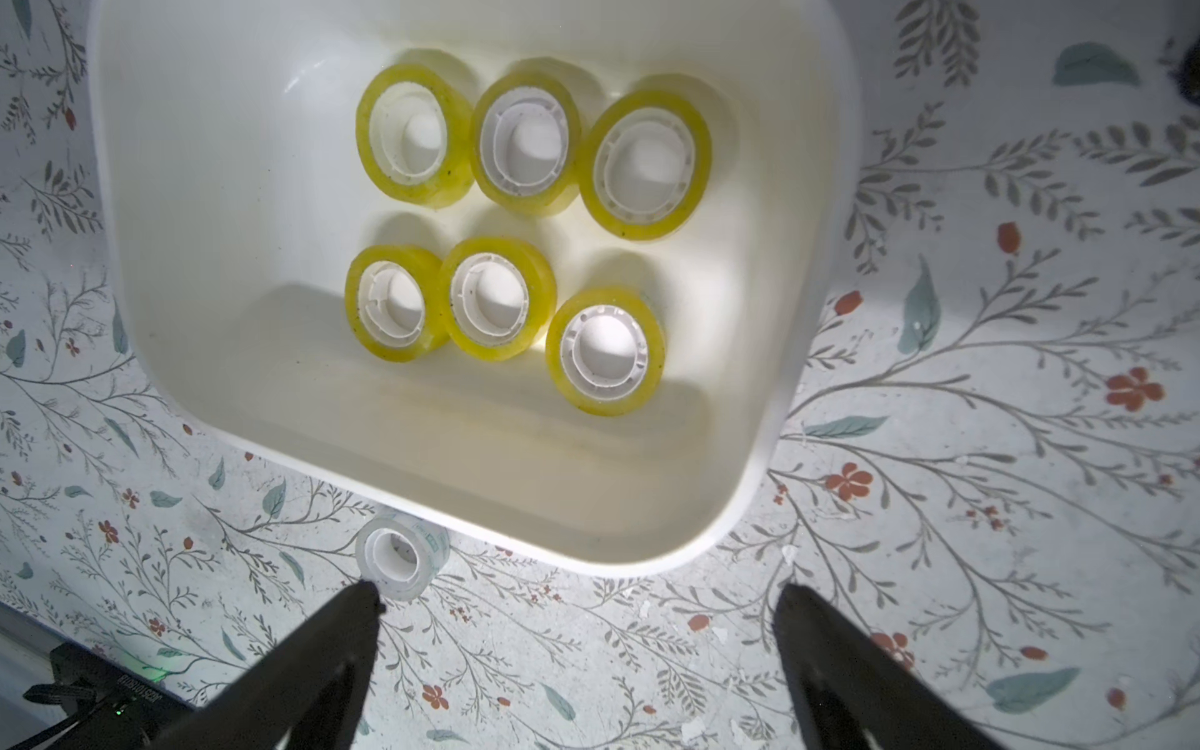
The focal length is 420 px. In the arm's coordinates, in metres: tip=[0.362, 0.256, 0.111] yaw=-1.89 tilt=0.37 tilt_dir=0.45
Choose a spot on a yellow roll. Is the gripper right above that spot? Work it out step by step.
Yellow roll: pixel (606, 345)
Going straight down, the gripper lands at: (643, 444)
Error right in the picture ~ -0.017 m
Error up in the picture ~ 0.042 m
Picture right, in the arm's axes = (cos(yaw), sin(yaw)) = (cos(-1.89), sin(-1.89)) = (-0.314, -0.949)
Picture up, in the arm's axes = (-sin(yaw), cos(yaw)) = (0.949, -0.314)
Move = error right * picture right + error up * picture up = -0.017 * (-0.314, -0.949) + 0.042 * (0.949, -0.314) = (0.045, 0.003) m
New position = tip + move = (0.362, 0.256) + (0.045, 0.003) = (0.407, 0.259) m
Length of the move = sqrt(0.045**2 + 0.003**2) = 0.045 m
Lined up (within 0.02 m)? 0.045 >= 0.02, so no
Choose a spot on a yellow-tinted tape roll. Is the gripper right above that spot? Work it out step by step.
Yellow-tinted tape roll: pixel (406, 89)
Going straight down, the gripper lands at: (643, 444)
Error right in the picture ~ -0.098 m
Error up in the picture ~ 0.137 m
Picture right, in the arm's axes = (cos(yaw), sin(yaw)) = (cos(-1.89), sin(-1.89)) = (-0.314, -0.949)
Picture up, in the arm's axes = (-sin(yaw), cos(yaw)) = (0.949, -0.314)
Move = error right * picture right + error up * picture up = -0.098 * (-0.314, -0.949) + 0.137 * (0.949, -0.314) = (0.161, 0.050) m
New position = tip + move = (0.362, 0.256) + (0.161, 0.050) = (0.523, 0.306) m
Length of the move = sqrt(0.161**2 + 0.050**2) = 0.169 m
Lined up (within 0.02 m)? 0.169 >= 0.02, so no
